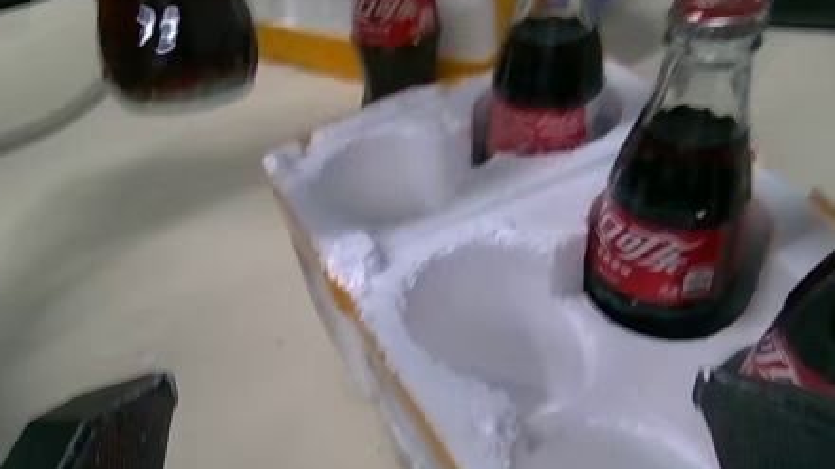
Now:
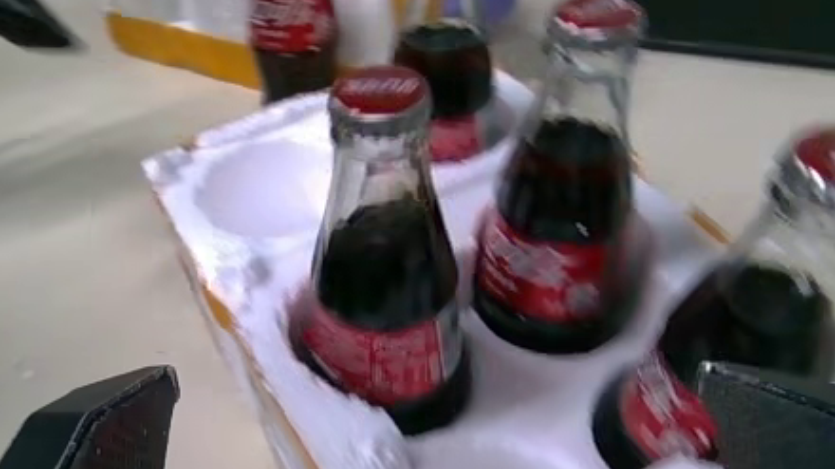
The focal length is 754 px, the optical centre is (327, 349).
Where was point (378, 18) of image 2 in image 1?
[480, 8]
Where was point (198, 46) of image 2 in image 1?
[300, 42]
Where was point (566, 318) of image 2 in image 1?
[680, 302]
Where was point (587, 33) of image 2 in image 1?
[710, 24]
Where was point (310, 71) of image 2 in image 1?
[416, 64]
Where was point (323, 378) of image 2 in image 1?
[443, 360]
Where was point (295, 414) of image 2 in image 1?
[417, 394]
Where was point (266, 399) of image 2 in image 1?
[385, 380]
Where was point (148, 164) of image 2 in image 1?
[268, 159]
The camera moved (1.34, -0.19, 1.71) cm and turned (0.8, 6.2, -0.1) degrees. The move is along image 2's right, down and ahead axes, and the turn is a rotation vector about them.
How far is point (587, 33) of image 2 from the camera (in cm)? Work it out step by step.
Match in image 1: (710, 24)
Lens distortion: small
With the camera's turn undone = (710, 24) rotated by (-0.8, -6.2, 0.1) degrees = (611, 52)
Disparity in x = 611 − 587 = 24 px
Pixels from centre = 611 − 327 = 284 px
Depth = (focal length × move right − pixels from centre × move ahead) ÷ disparity = (754 × 1.34 − 284 × 1.71) ÷ 24 = (1010.36 − 485.64) ÷ 24 = 524.72 ÷ 24 = 21.9 cm
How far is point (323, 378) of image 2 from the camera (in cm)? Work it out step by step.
Match in image 1: (443, 360)
Lens distortion: small
With the camera's turn undone = (443, 360) rotated by (-0.8, -6.2, 0.1) degrees = (361, 370)
Disparity in x = 361 − 323 = 38 px
Pixels from centre = 361 − 327 = 34 px
Depth = (focal length × move right − pixels from centre × move ahead) ÷ disparity = (754 × 1.34 − 34 × 1.71) ÷ 38 = (1010.36 − 58.14) ÷ 38 = 952.22 ÷ 38 = 25.1 cm
